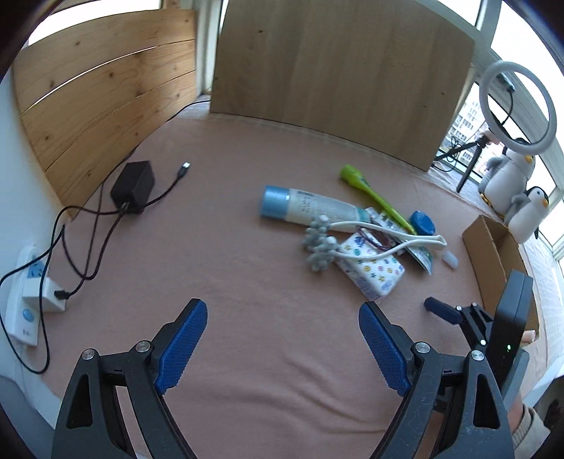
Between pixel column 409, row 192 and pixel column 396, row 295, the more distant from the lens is pixel column 409, row 192.
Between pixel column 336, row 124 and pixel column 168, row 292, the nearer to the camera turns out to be pixel column 168, row 292.
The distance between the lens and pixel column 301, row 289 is 21.6 cm.
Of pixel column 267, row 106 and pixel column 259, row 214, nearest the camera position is pixel column 259, row 214.
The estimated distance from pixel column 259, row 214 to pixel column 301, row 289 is 10.4 cm.
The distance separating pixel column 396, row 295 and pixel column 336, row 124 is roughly 36.5 cm.
